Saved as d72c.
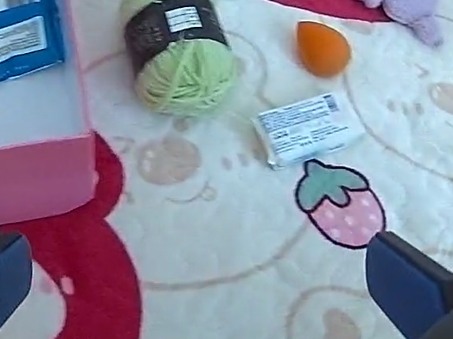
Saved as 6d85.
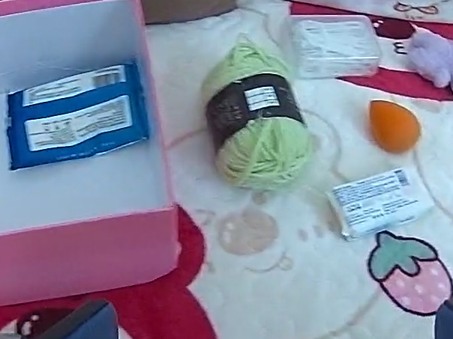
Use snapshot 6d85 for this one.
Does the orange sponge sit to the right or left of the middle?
Right
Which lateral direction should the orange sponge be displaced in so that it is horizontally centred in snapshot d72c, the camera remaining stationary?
Left
